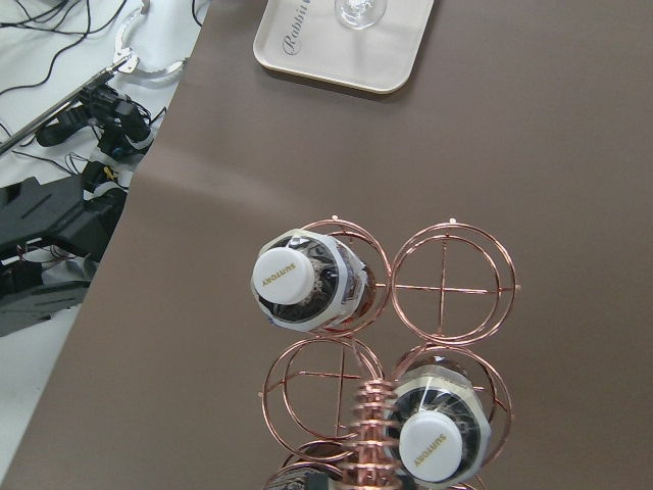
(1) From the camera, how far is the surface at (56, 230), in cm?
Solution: 63.6 cm.
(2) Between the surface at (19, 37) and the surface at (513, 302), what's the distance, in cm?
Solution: 97.9 cm.
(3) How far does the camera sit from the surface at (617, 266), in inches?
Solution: 20.6 in.
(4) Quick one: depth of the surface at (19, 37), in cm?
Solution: 88.8 cm.
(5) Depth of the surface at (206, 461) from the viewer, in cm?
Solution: 58.7 cm.
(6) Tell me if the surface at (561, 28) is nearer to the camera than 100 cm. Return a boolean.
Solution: True
